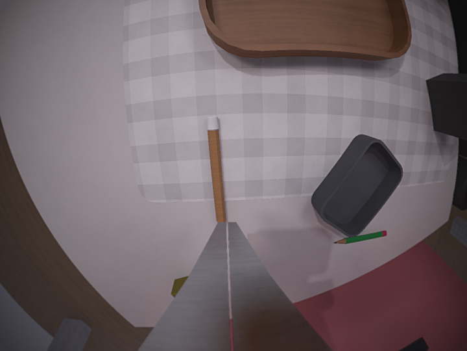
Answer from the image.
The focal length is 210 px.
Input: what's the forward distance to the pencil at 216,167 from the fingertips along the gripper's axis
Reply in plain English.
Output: Along where the gripper points, the separation between its tips and the pencil at 216,167 is 2.8 in.
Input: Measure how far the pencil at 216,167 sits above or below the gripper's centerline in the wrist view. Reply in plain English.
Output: The up/down move of the end effector in its own frame that lines it up with the pencil at 216,167 is 0.4 in up.
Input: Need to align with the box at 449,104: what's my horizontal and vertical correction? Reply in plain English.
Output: In the wrist camera view, aligning the jaws with the box at 449,104 takes a move of 9.8 in right and 3.8 in up.
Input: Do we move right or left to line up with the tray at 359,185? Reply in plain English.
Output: To grasp the tray at 359,185, the jaws have to slide right.
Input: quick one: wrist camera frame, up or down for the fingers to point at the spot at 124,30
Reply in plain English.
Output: In the camera picture, the jaws need to travel toward the spot at 124,30 by going up.
